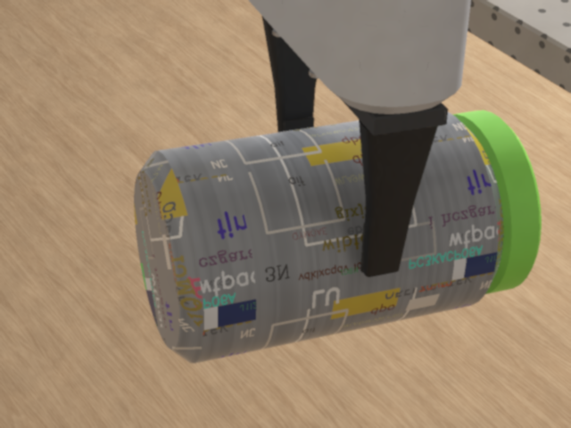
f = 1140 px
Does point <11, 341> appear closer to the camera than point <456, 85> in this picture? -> No
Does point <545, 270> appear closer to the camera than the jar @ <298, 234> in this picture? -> No
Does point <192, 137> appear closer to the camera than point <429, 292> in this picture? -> No
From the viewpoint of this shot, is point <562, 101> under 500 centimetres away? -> Yes
